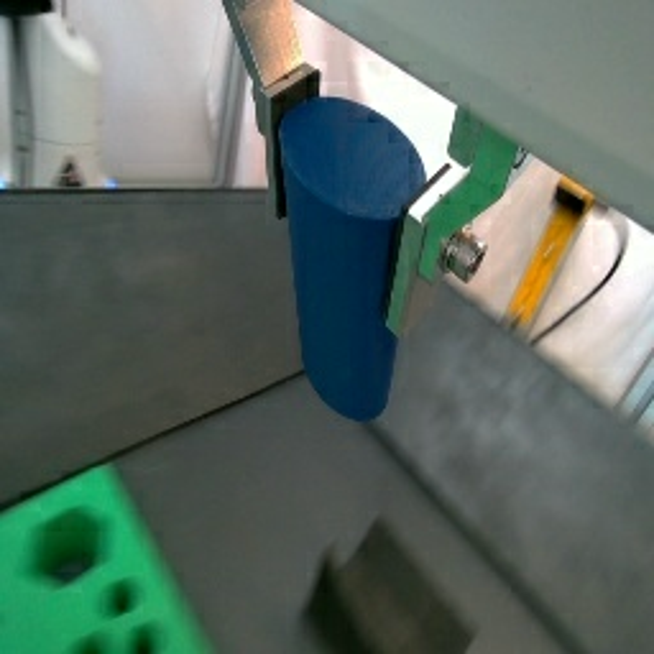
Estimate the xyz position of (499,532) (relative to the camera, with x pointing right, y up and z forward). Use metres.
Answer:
(0.218, -0.184, 0.480)

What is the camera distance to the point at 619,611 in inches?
16.80

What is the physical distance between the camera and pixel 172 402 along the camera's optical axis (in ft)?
1.50

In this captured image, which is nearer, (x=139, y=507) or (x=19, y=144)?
(x=139, y=507)

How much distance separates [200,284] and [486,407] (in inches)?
15.42

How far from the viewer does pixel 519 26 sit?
0.203ft

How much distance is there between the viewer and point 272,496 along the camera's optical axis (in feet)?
1.46

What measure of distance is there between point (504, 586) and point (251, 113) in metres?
0.89

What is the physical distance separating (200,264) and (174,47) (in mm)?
642

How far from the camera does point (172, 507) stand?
0.40m

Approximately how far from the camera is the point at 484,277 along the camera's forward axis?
2.159 feet

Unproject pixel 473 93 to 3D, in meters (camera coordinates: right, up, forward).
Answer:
(0.027, 0.031, 0.070)

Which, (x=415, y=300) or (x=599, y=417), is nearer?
(x=415, y=300)

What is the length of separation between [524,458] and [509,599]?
126 millimetres

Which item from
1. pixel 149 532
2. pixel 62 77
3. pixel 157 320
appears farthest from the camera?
pixel 62 77

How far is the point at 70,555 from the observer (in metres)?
0.33

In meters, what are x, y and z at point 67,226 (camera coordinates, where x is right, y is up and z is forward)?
(-0.254, 0.079, 0.400)

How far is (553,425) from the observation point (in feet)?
1.65

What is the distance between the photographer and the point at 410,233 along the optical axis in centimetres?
10.6

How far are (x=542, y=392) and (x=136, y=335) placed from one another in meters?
0.50

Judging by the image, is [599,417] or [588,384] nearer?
[599,417]

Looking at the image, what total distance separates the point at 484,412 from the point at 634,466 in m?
0.17

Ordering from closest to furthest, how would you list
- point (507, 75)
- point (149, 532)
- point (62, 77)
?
point (507, 75), point (149, 532), point (62, 77)
